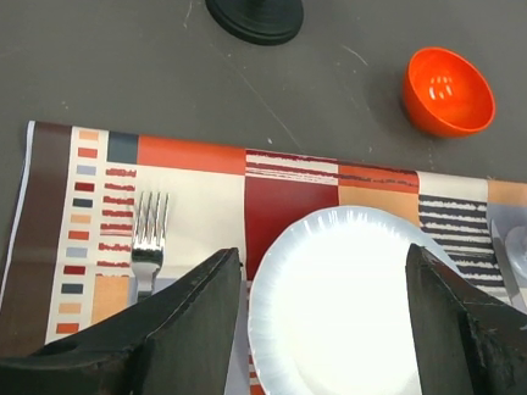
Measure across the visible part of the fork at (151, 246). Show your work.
Real span ≈ 2.4 cm
Edges: (132, 245), (164, 248)
Span in pixels = √((164 - 132)² + (248 - 245)²) = 32 px
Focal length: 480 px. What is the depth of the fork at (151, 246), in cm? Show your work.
Depth = focal length · real span / span in pixels = 480 · 2.4 / 32 = 36.0 cm
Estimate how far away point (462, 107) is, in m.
0.551
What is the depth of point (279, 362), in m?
0.345
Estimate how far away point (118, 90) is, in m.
0.432
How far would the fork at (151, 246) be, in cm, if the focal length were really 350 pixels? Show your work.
Depth = focal length · real span / span in pixels = 350 · 2.4 / 32 = 26.2 cm
